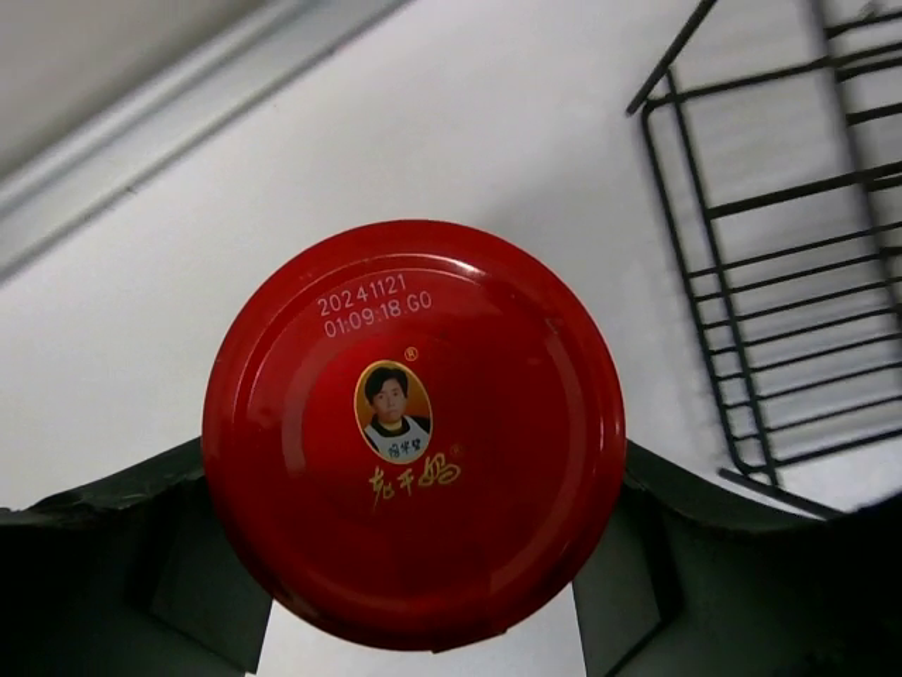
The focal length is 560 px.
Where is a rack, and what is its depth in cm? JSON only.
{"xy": [763, 356], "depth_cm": 28.7}
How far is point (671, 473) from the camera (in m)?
0.092
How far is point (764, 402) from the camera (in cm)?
28.6
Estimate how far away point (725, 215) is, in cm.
28.9
